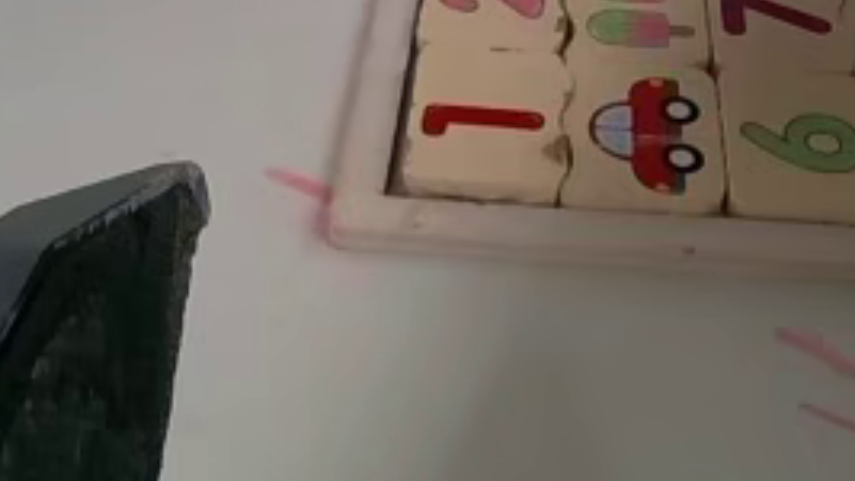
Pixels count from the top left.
How much distance lies between the puzzle board at <690, 24> and the tile at <485, 136>, point to point in cm? Number only.
5.3
how wide would u say the tile at <485, 136> is
(in cm) Number only.
2.7
